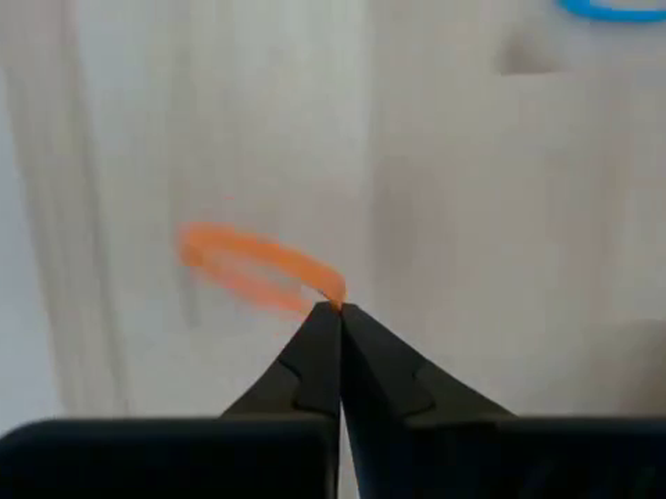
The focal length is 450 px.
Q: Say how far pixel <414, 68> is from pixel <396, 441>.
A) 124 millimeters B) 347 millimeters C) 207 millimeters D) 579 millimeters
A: A)
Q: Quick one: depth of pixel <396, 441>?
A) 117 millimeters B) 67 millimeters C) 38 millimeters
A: B)
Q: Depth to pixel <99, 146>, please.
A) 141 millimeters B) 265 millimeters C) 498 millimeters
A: A)
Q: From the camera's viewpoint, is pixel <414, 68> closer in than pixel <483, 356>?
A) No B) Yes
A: B)
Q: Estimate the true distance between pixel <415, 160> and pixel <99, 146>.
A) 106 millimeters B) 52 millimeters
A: A)
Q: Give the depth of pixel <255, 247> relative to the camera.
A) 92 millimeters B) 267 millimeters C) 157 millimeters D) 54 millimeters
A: C)
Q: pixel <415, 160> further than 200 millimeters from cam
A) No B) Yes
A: A)
